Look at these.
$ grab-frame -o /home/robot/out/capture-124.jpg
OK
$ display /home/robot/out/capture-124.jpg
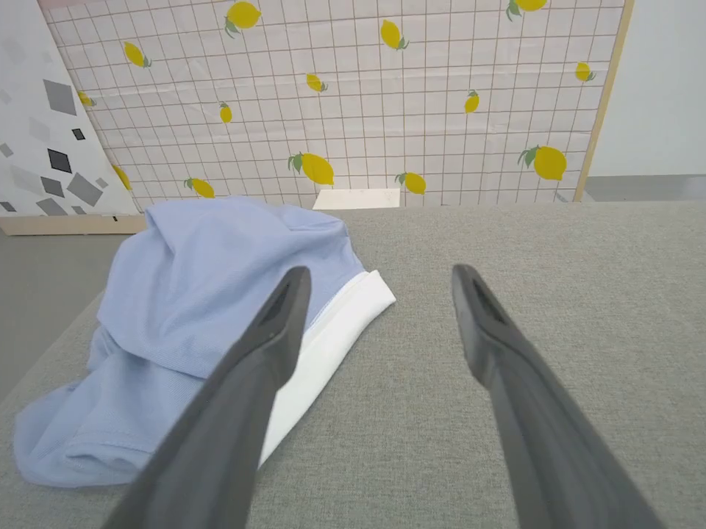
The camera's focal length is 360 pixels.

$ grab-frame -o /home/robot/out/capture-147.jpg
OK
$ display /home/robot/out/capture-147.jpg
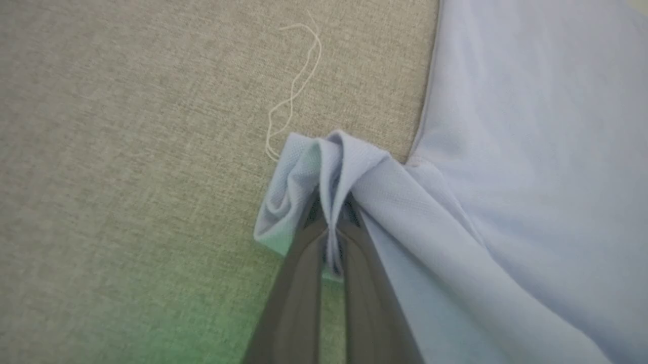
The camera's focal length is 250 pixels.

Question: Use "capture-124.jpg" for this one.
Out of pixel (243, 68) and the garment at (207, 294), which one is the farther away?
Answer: pixel (243, 68)

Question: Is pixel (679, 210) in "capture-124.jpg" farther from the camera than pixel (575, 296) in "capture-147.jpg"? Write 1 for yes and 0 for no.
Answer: 1

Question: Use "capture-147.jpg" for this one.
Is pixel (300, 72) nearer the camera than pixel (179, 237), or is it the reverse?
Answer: pixel (179, 237)

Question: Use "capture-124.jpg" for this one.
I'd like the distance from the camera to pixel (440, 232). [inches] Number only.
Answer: 15.1

